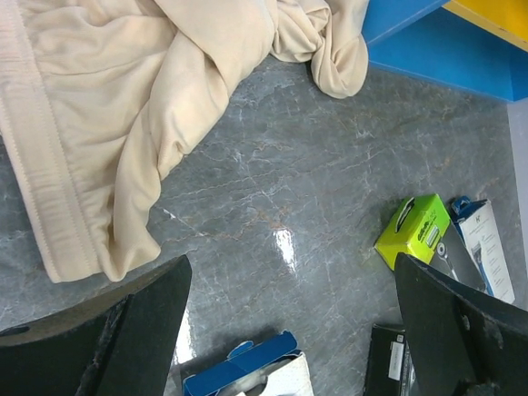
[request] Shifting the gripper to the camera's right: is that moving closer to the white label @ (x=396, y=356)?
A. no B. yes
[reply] B
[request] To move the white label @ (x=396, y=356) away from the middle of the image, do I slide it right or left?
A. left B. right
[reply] B
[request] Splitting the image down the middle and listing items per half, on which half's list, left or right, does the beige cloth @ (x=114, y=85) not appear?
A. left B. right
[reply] B
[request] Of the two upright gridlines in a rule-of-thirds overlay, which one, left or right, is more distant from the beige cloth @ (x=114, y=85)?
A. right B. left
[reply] A
